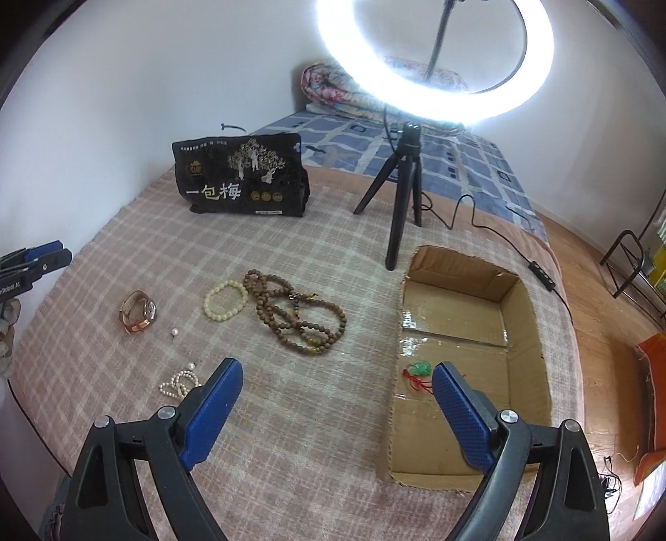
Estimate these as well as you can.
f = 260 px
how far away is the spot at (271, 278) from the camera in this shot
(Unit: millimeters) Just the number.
329
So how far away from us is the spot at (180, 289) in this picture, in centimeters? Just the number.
31.3
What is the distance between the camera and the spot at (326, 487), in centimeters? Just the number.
18.5
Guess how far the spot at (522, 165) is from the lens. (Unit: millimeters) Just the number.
1149
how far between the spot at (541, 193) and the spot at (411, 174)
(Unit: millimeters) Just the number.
1632
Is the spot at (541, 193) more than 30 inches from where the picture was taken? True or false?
true
